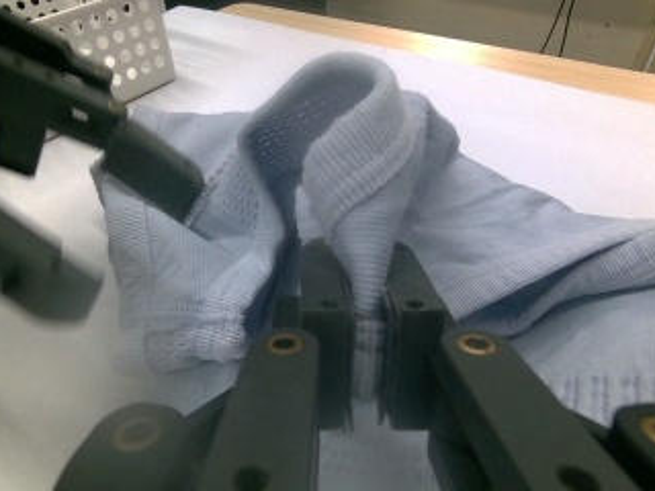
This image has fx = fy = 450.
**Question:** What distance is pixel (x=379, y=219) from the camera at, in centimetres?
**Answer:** The camera is 10.1 centimetres from pixel (x=379, y=219).

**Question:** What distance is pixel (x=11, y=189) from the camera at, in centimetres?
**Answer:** The camera is 30.4 centimetres from pixel (x=11, y=189).

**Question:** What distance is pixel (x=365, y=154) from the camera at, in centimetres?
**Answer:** The camera is 10.2 centimetres from pixel (x=365, y=154).

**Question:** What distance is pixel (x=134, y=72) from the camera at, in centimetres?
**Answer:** The camera is 37.7 centimetres from pixel (x=134, y=72).

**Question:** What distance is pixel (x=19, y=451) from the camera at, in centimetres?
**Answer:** The camera is 17.4 centimetres from pixel (x=19, y=451).

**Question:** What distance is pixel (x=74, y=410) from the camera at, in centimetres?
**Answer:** The camera is 18.5 centimetres from pixel (x=74, y=410).

